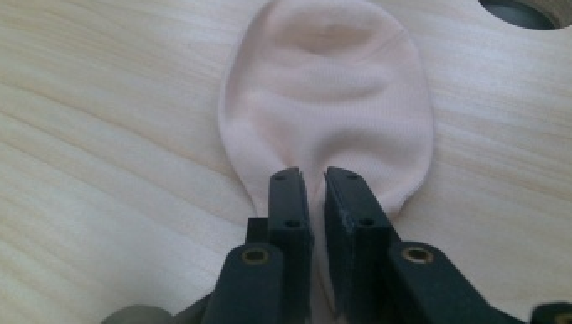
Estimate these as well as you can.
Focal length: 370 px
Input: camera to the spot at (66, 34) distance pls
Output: approx. 166 millimeters
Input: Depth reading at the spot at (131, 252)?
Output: approx. 113 millimeters
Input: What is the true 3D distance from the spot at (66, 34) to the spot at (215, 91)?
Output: approx. 80 millimeters
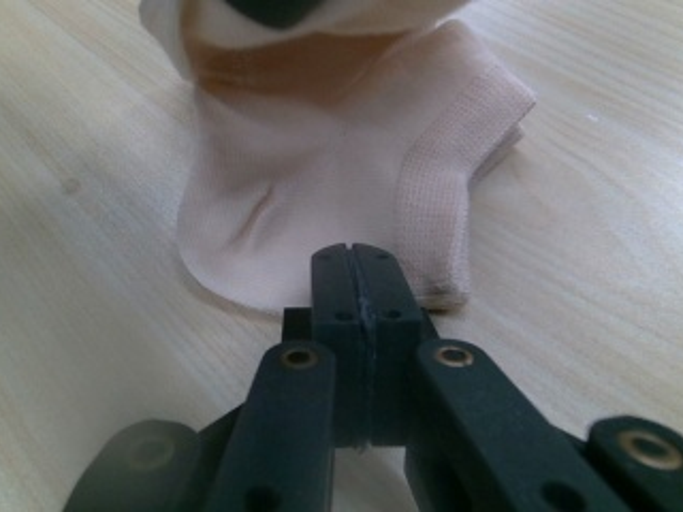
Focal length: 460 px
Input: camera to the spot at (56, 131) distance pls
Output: approx. 145 millimeters
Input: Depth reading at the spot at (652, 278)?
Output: approx. 122 millimeters
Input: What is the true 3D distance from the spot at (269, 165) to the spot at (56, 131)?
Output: approx. 78 millimeters
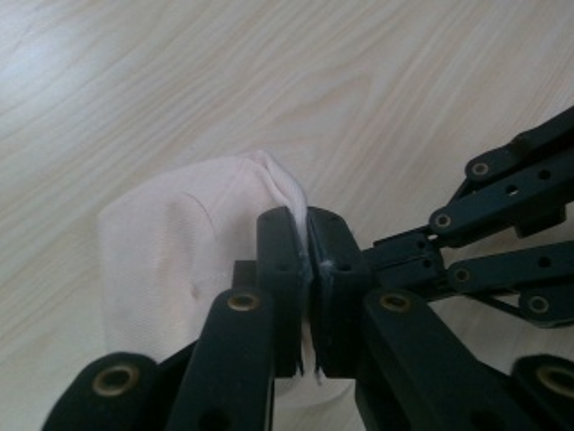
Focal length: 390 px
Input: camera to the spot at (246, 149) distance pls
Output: approx. 200 millimeters
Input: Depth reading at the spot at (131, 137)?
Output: approx. 194 millimeters
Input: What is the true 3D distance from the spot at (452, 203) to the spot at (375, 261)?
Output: approx. 35 millimeters
